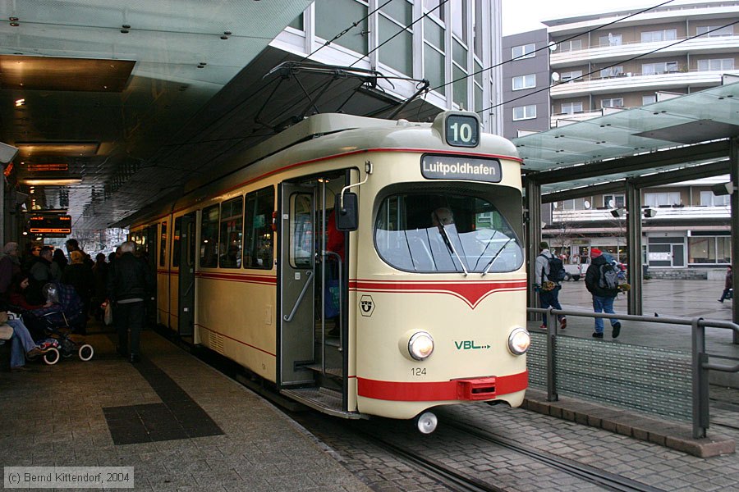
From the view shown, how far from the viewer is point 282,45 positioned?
1209cm

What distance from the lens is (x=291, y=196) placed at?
25.5 ft

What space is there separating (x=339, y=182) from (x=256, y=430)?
2693 mm

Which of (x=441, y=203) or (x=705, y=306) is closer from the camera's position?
(x=441, y=203)

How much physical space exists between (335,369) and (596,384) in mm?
3034

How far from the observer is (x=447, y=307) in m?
6.44

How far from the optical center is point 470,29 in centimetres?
2042

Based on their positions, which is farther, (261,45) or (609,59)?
(609,59)

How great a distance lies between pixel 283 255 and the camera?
7723mm

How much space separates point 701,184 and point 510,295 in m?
52.5

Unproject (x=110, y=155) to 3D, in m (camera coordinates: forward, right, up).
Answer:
(18.73, -7.14, 2.50)

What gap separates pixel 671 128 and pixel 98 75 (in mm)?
9835

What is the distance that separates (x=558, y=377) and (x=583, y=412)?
70 centimetres

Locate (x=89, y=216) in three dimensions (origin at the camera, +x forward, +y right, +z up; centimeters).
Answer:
(4344, -1786, 186)

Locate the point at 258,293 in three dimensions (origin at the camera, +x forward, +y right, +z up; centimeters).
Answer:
(845, -138, -59)

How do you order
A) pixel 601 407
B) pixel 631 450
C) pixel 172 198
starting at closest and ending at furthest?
pixel 631 450 < pixel 601 407 < pixel 172 198

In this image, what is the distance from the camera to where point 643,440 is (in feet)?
22.6

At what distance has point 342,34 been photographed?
44.2 ft

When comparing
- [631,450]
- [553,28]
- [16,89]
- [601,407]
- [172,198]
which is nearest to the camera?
[631,450]

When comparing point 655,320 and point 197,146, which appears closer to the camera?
point 655,320

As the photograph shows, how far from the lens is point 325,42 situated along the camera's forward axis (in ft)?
44.0

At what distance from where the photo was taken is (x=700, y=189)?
176 feet

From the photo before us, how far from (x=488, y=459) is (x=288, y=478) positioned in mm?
2052
